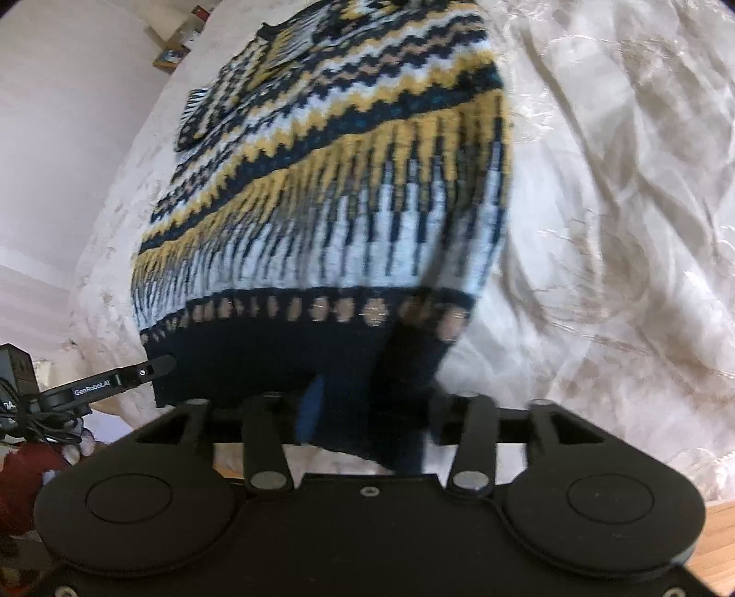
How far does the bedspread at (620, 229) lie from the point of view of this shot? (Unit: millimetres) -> 98 mm.
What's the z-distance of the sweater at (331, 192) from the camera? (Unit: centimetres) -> 15.5 cm.
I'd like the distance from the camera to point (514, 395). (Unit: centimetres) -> 12.0 cm.
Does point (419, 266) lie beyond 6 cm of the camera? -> Yep.
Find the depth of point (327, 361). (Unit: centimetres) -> 14.7 cm.
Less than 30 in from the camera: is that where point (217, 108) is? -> Yep.
